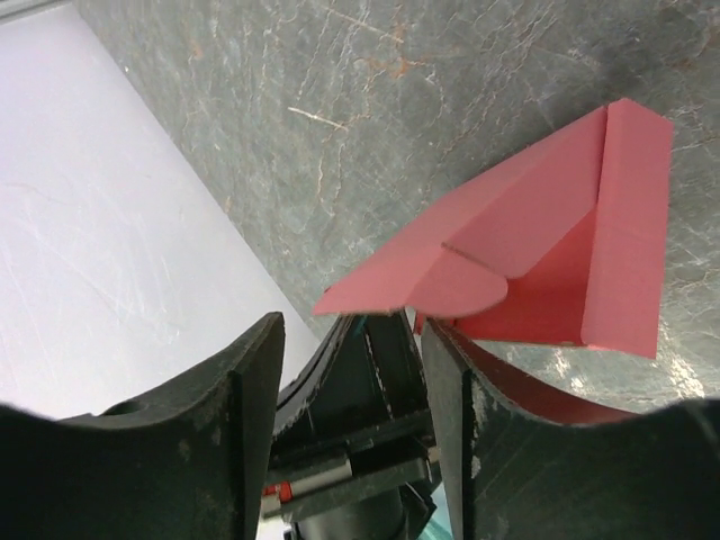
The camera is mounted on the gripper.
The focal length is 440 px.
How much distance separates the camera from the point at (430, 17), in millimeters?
The camera is separated from the point at (430, 17) by 208 mm.
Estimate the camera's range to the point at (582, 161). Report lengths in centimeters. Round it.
Along the camera's viewing axis, the point at (582, 161) is 15 cm out.
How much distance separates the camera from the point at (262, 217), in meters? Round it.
From the lens, the point at (262, 217) is about 0.55 m away.
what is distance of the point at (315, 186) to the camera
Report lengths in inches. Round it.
The point at (315, 186) has a depth from the camera of 16 in.
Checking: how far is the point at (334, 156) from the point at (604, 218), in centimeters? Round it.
The straight-line distance between the point at (334, 156) and the point at (604, 218) is 24 cm.
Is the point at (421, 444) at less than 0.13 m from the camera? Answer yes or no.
No
